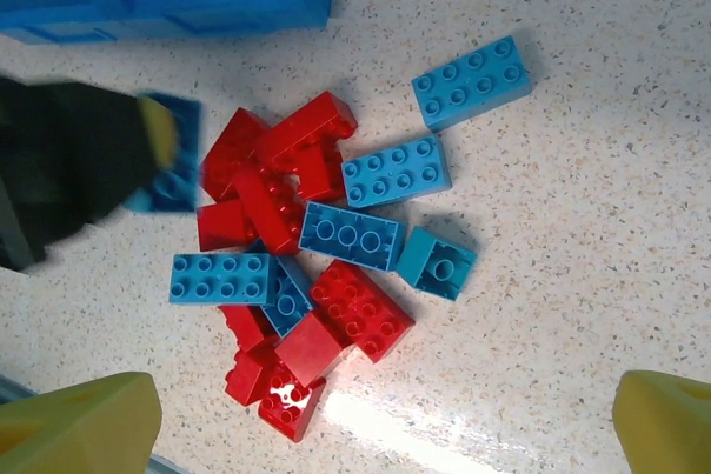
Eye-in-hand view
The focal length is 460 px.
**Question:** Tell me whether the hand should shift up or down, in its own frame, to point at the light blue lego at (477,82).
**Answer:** Go up.

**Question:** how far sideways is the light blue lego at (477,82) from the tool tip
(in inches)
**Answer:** It's 2.2 in right.

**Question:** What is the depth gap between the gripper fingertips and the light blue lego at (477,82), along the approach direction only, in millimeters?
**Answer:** 206 mm.

